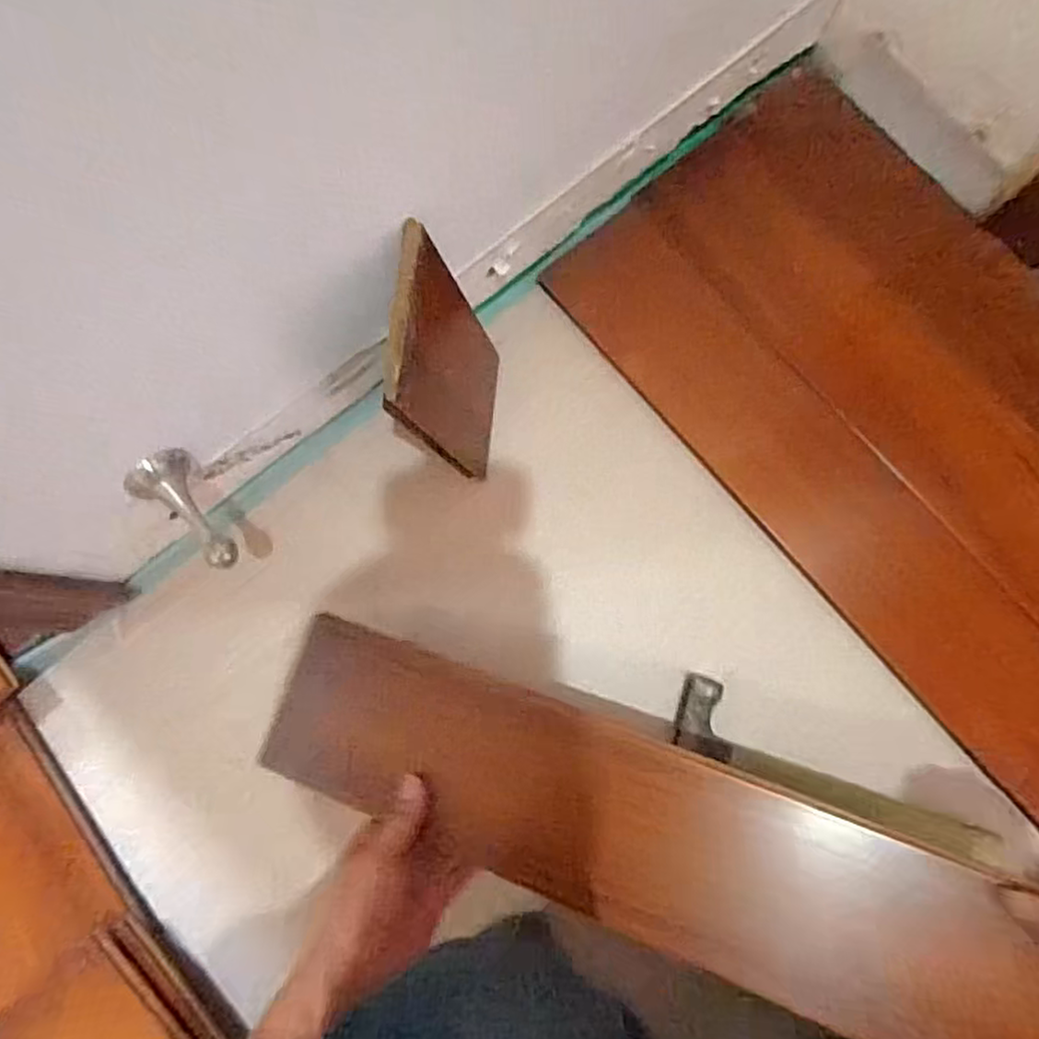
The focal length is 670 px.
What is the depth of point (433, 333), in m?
0.530
